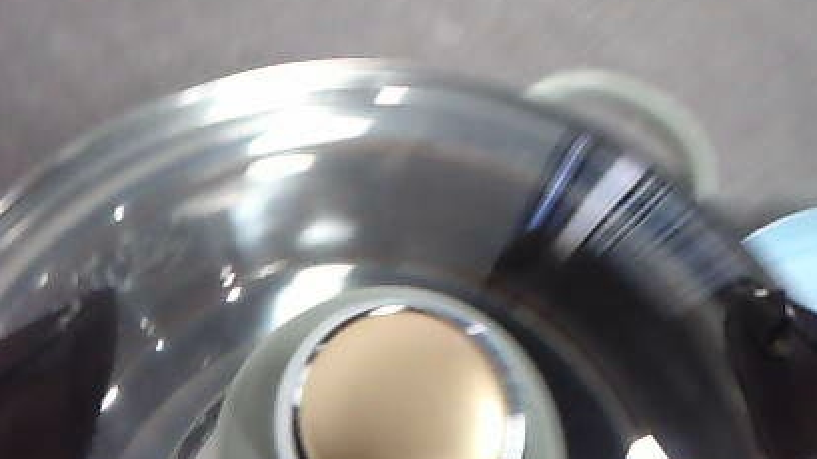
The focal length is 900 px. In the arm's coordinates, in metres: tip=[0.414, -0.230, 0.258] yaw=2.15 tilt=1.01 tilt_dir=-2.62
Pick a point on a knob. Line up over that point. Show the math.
Knob: pixel (394, 448)
Spot straight below the gripper: (406, 422)
Offset right in the picture ≈ -0.002 m
Offset up in the picture ≈ -0.005 m
Picture right, in the arm's axes = (cos(yaw), sin(yaw)) = (cos(2.15), sin(2.15)) = (-0.547, 0.837)
Picture up, in the arm's axes = (-sin(yaw), cos(yaw)) = (-0.837, -0.547)
Move = offset right · picture right + offset up · picture up = -0.002 · (-0.547, 0.837) + (-0.005) · (-0.837, -0.547) = (0.005, 0.001) m
Goal = tip + move = (0.414, -0.230) + (0.005, 0.001) = (0.419, -0.229) m
Distance to move = √(0.005² + 0.001²) = 0.005 m
Lined up to begin with (within 0.02 m)? 0.005 < 0.02, so yes
